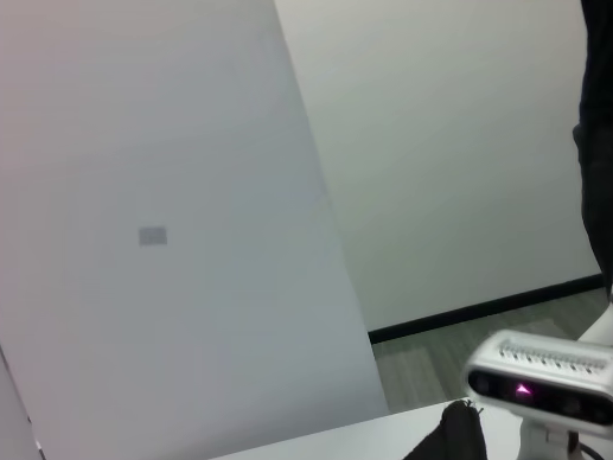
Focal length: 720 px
farther from lens, the spot at (497, 7) or the spot at (94, 347): the spot at (497, 7)
line length the spot at (94, 347) to the spot at (393, 171): 6.8 ft
the spot at (538, 318) depth (from camera): 9.9 ft
farther of the spot at (356, 114) and the spot at (202, 115): the spot at (356, 114)
depth of the spot at (393, 171): 9.1 ft
depth of the spot at (459, 292): 9.7 ft
